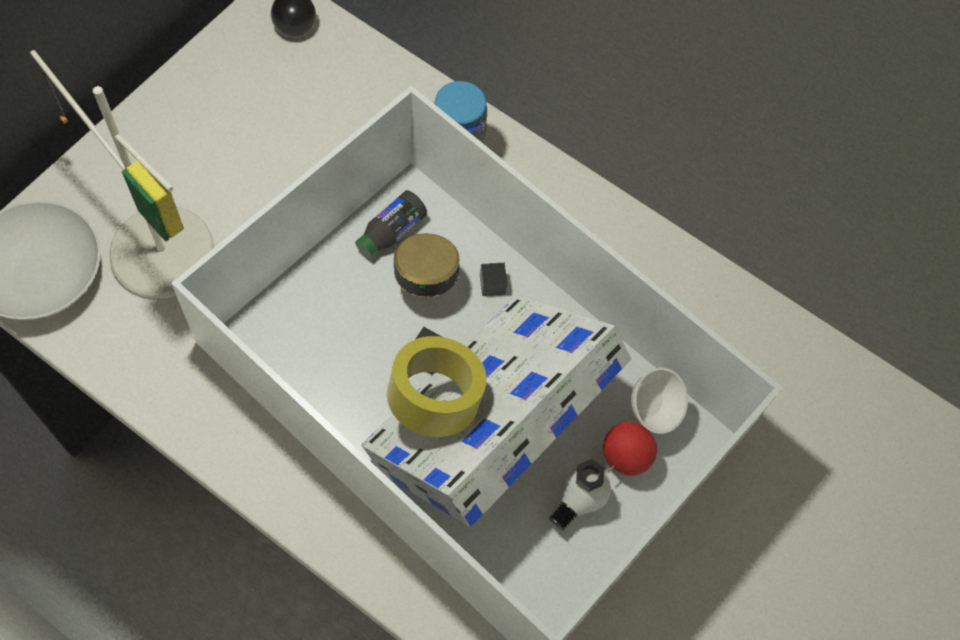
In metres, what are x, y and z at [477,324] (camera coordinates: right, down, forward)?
(-0.003, 0.006, 1.521)

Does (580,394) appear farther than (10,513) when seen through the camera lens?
No

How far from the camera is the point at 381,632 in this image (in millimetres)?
2145

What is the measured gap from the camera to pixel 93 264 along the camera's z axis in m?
1.500

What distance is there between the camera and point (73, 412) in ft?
7.013

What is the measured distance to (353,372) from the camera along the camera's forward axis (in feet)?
4.860

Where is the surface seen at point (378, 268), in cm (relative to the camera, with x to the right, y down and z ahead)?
(-13.7, -7.0, 154.7)

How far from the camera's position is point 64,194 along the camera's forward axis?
5.153 feet

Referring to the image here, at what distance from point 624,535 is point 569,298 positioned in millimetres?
329

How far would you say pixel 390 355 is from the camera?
1494mm

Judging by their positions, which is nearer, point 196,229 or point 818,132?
point 196,229

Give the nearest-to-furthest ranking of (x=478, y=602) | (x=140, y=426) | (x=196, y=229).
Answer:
1. (x=478, y=602)
2. (x=140, y=426)
3. (x=196, y=229)

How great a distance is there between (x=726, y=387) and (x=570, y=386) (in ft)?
0.698

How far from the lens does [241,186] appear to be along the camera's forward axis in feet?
5.224

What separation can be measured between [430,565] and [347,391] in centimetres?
24.9

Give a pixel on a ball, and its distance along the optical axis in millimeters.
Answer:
[293, 17], 1652 millimeters

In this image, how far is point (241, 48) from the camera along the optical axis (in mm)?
1692

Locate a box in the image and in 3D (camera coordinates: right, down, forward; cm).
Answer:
[513,409], at (3.9, 10.3, 131.6)

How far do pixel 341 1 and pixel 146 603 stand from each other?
147.3 cm
